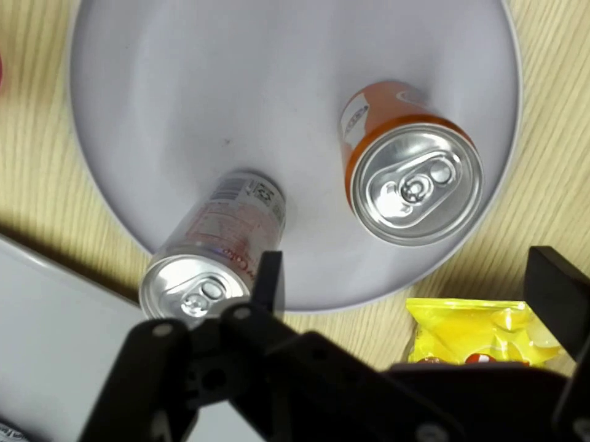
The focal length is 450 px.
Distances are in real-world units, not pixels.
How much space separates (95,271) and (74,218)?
42 millimetres

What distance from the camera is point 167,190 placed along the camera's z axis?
0.30 m

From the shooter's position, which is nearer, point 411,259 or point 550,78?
point 550,78

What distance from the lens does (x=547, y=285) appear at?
0.464ft

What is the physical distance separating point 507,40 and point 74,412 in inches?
16.91

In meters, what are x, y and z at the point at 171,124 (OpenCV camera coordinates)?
(-0.076, -0.060, 0.284)

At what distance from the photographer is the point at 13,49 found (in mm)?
283

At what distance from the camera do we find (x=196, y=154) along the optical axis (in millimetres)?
290

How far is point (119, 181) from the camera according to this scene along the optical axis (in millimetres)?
299

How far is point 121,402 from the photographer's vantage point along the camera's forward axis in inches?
3.47

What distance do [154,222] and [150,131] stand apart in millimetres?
61

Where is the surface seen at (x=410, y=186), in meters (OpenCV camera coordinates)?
(0.047, -0.014, 0.181)

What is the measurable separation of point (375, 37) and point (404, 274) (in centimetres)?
15.3

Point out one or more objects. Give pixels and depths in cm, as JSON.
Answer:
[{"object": "silver can", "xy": [218, 239], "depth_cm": 21.4}, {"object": "crumpled yellow snack bag", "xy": [470, 325], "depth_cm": 28.0}]

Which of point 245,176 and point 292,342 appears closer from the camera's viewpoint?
point 292,342

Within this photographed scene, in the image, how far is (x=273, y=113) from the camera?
0.902ft

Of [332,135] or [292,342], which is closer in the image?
[292,342]

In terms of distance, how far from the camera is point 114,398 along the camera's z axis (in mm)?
89
